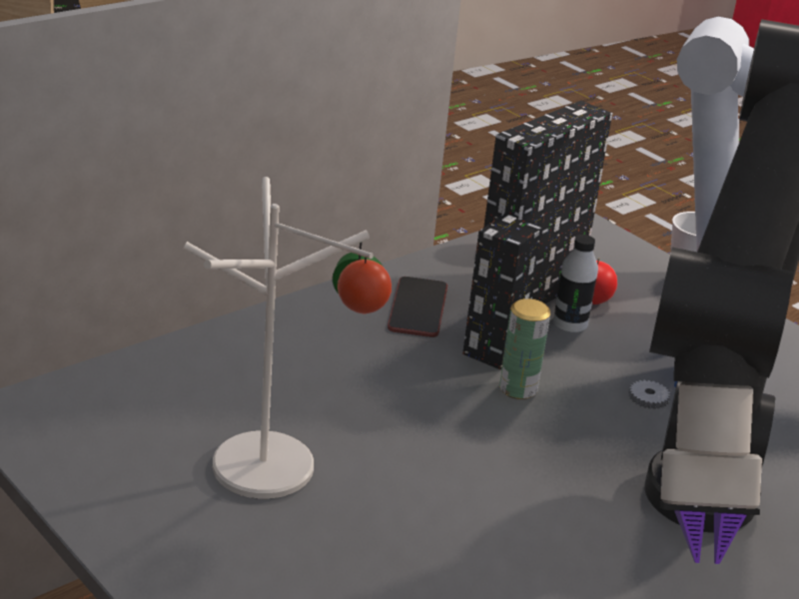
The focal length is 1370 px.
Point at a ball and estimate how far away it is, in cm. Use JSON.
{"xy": [365, 287], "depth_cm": 140.7}
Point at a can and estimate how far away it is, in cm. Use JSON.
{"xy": [524, 348], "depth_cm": 182.7}
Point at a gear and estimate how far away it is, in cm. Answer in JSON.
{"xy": [649, 394], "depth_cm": 189.2}
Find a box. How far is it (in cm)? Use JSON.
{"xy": [550, 182], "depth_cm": 196.2}
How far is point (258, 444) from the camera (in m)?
1.713
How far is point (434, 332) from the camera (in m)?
1.988
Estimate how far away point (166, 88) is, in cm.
218.1
